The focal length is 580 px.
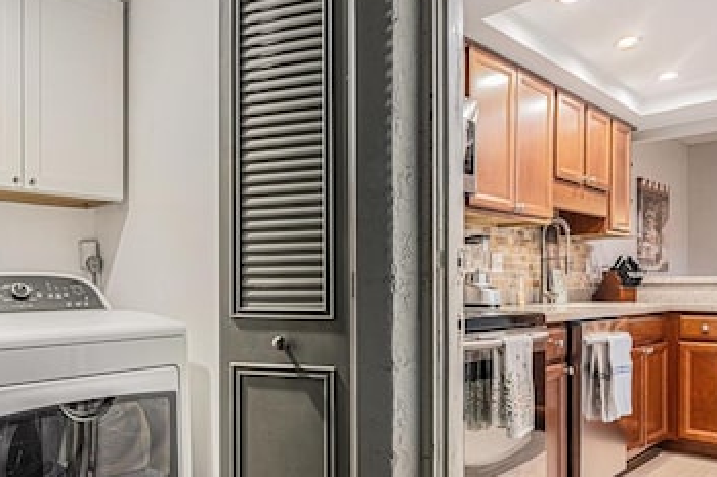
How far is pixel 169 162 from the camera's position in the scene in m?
2.08

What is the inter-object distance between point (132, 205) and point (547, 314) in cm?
192

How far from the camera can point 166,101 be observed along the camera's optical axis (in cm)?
210

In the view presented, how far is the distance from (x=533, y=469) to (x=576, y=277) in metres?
2.19

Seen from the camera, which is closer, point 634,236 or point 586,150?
point 586,150

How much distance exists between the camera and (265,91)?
134cm

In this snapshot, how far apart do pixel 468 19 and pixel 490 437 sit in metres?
1.69

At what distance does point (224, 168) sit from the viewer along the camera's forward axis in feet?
4.50

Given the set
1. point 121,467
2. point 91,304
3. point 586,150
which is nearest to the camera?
point 121,467

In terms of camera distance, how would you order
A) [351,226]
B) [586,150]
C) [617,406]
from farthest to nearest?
[586,150], [617,406], [351,226]

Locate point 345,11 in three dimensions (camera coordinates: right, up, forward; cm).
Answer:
(-4, 48, 129)

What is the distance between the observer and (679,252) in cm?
562

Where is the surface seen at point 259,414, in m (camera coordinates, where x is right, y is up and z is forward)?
(-0.23, -0.41, 1.30)

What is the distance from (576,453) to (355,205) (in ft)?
6.85

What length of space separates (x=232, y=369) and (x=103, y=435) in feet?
1.99

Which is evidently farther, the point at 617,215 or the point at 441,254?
the point at 617,215

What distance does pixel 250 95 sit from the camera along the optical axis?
4.45 ft

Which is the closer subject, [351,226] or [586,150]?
[351,226]

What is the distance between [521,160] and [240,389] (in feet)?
7.34

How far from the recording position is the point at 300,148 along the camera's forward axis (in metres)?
1.30

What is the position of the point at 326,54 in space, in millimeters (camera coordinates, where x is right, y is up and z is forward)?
(-79, 390, 1295)

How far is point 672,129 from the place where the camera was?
4.47 m

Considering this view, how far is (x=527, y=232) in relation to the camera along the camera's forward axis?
3821 millimetres
